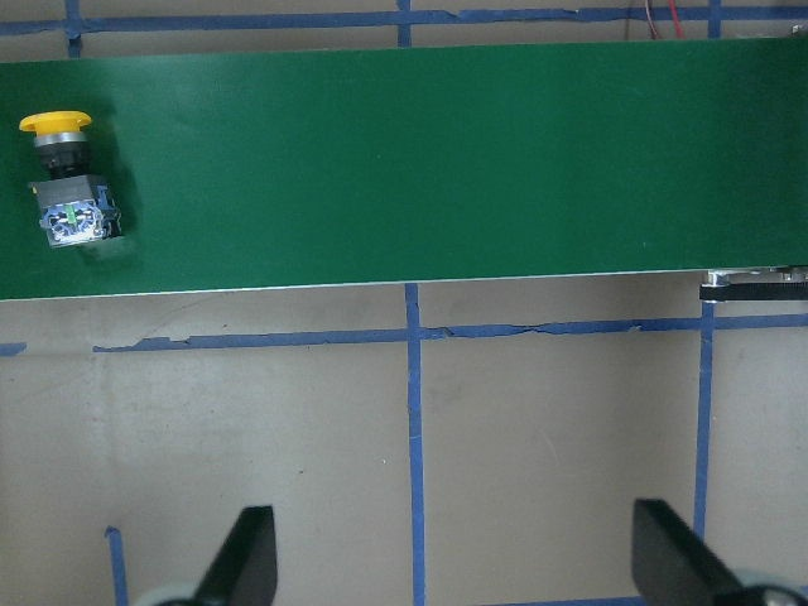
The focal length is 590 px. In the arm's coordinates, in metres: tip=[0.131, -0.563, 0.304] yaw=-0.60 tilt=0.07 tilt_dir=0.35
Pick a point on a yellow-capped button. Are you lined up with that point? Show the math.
Yellow-capped button: pixel (48, 123)
Going straight down, the gripper lands at: (408, 353)
Error right in the image ≈ -0.221 m
Error up in the image ≈ 0.162 m
Image right, in the arm's axes = (cos(yaw), sin(yaw)) = (cos(-0.60), sin(-0.60)) = (0.825, -0.565)
Image up, in the arm's axes = (-sin(yaw), cos(yaw)) = (0.565, 0.825)
Move = error right × image right + error up × image up = -0.221 × (0.825, -0.565) + 0.162 × (0.565, 0.825) = (-0.091, 0.259) m
Goal = tip + move = (0.131, -0.563) + (-0.091, 0.259) = (0.040, -0.304) m
Distance to move = √((-0.091)² + 0.259²) = 0.275 m
Lined up (within 0.02 m)? 0.275 ≥ 0.02, so no
